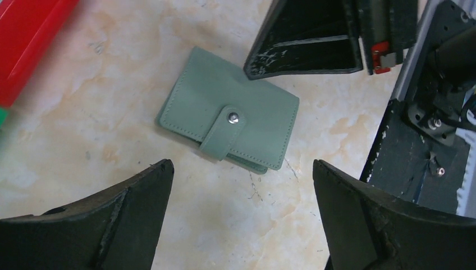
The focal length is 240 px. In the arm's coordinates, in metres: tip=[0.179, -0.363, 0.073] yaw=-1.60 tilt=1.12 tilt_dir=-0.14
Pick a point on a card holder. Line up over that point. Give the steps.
Card holder: at (232, 112)
Going straight down, the gripper lands at: (224, 174)
Gap right in the picture ≈ 0.002 m
Gap up in the picture ≈ 0.048 m
Picture right, in the arm's axes = (cos(yaw), sin(yaw)) = (cos(-1.60), sin(-1.60)) = (-0.029, -1.000)
Picture up, in the arm's axes = (-sin(yaw), cos(yaw)) = (1.000, -0.029)
Move = gap right * picture right + gap up * picture up = 0.002 * (-0.029, -1.000) + 0.048 * (1.000, -0.029) = (0.048, -0.003) m
Goal = tip + move = (0.179, -0.363) + (0.048, -0.003) = (0.227, -0.366) m
Distance to move = sqrt(0.048^2 + (-0.003)^2) = 0.048 m
Lined up to begin with (within 0.02 m)? 0.048 >= 0.02, so no
